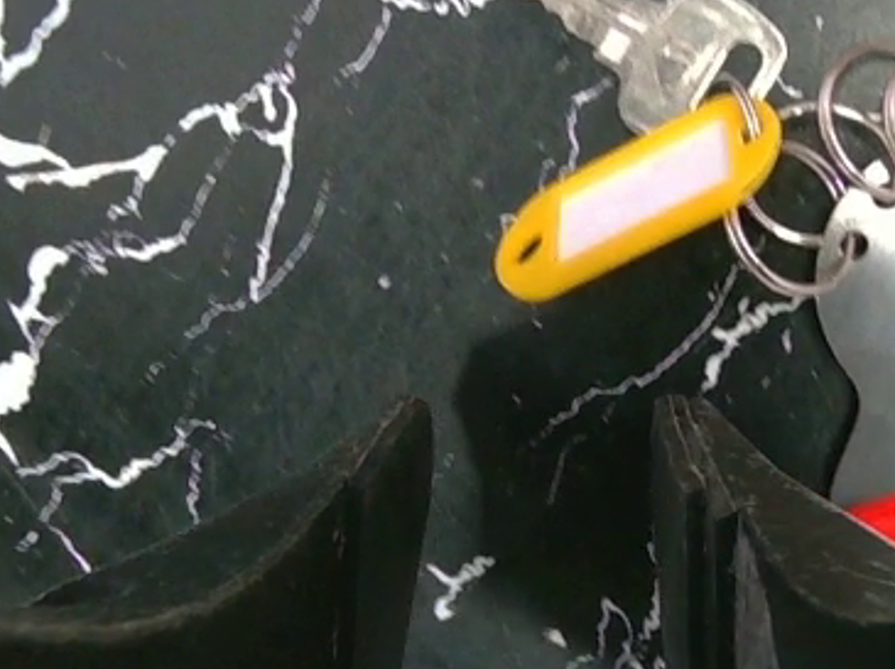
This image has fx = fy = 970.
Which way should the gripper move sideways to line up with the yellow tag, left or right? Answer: right
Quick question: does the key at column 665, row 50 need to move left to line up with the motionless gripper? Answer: yes
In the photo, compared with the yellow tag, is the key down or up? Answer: up
